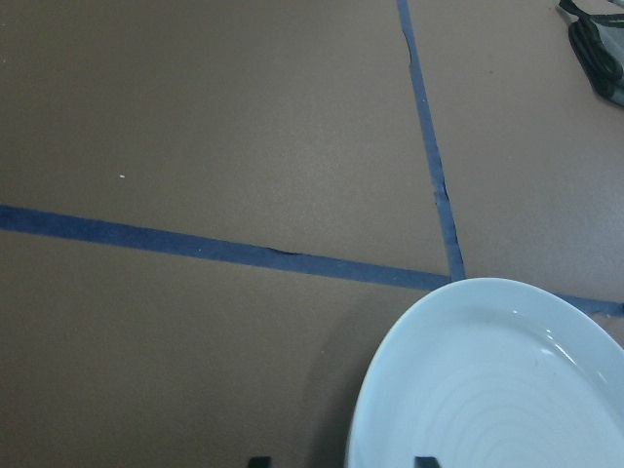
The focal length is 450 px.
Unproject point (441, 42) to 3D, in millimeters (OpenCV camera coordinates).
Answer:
(96, -145, 338)

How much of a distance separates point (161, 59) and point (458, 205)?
0.586ft

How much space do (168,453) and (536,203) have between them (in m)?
0.26

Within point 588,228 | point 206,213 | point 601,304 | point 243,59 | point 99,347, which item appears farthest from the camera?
point 588,228

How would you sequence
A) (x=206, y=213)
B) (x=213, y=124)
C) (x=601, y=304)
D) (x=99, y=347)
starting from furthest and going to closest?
(x=601, y=304) → (x=213, y=124) → (x=206, y=213) → (x=99, y=347)

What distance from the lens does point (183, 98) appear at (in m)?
0.22

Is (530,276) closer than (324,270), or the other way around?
(324,270)

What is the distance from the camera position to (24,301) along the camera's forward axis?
154 millimetres

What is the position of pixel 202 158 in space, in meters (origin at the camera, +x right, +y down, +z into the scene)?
(-0.051, -0.036, 0.209)

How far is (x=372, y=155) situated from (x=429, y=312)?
97 millimetres

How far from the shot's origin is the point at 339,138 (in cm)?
25.0

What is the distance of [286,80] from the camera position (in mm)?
255

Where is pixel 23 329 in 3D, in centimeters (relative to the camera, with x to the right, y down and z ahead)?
(-9.6, 3.1, 15.0)

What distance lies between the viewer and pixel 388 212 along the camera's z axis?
0.785 feet

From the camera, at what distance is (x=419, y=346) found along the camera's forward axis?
0.20 m

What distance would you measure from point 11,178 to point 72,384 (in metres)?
0.08

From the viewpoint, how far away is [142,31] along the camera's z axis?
0.755 feet

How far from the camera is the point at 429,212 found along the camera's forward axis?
0.825ft

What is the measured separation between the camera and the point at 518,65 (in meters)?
0.37

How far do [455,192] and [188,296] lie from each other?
168 mm

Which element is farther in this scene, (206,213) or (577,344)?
(577,344)

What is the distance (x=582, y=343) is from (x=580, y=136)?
19.5cm

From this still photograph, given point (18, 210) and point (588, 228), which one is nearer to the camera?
point (18, 210)
